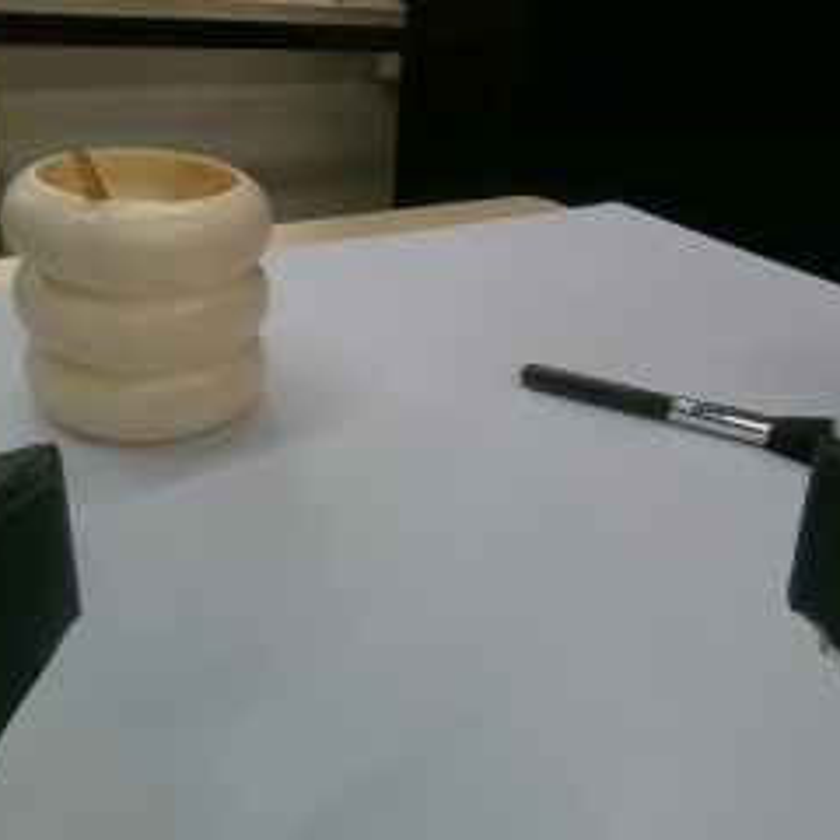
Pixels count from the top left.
Need depth of the cream holder at 138,292 from the camera. [millimetres] Just the number.
272

Need depth of the black makeup brush at 680,411 from the camera. [millimetres] Just the number.
365

What's the grasp width for the cream holder at 138,292? [millimetres] Just the number.
96

